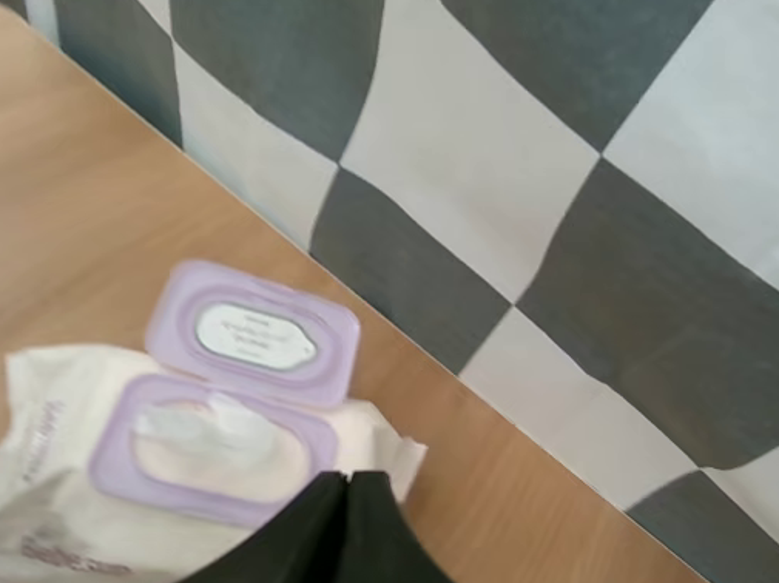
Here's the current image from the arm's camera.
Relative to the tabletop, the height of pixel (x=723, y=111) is 0.28 m.
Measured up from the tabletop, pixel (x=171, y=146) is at 0.00 m.
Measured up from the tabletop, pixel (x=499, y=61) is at 0.23 m.
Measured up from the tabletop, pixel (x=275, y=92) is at 0.11 m.
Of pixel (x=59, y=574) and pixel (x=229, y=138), pixel (x=59, y=574) is higher.
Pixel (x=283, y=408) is 0.07 m above the tabletop.
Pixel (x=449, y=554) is 0.00 m above the tabletop.
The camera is 0.37 m above the tabletop.
